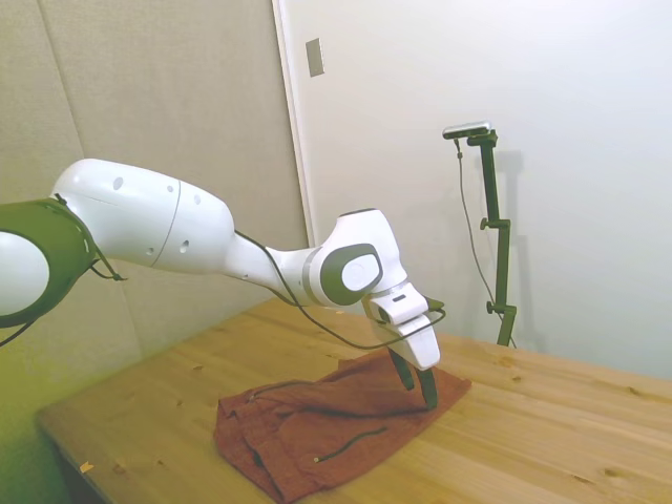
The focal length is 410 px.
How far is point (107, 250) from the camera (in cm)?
43.3
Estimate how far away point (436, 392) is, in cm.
67.8
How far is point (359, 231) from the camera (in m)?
0.628
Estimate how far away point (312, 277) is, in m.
0.598
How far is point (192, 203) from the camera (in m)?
0.459
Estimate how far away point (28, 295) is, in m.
0.341
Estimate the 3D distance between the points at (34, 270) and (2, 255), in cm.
2.4
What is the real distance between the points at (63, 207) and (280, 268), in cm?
33.2
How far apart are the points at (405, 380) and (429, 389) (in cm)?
9.7
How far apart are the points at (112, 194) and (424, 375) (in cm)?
50.9
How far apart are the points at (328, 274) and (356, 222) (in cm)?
10.3
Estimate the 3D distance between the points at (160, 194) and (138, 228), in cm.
4.3
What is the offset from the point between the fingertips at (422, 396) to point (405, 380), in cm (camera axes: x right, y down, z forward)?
-2.4, -1.7, 3.4
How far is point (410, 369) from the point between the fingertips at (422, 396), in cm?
5.4
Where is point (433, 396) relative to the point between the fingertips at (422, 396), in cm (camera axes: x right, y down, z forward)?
0.6, -1.8, -5.3
